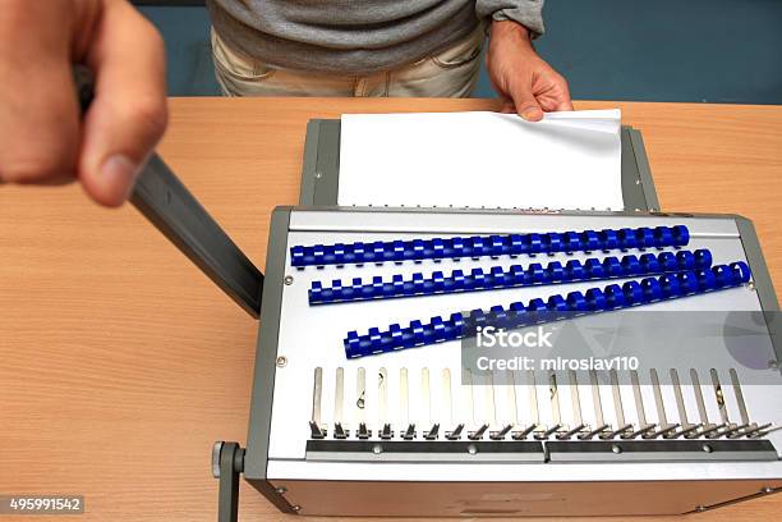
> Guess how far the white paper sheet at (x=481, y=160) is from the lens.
83.6 centimetres
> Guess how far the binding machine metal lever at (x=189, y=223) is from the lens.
58.4 centimetres
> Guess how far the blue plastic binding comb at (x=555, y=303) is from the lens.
70.1 centimetres
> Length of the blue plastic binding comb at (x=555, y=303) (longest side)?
29.5 centimetres
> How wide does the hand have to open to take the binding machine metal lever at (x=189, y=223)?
2.8 centimetres
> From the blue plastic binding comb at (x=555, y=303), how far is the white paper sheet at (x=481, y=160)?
18.4 centimetres
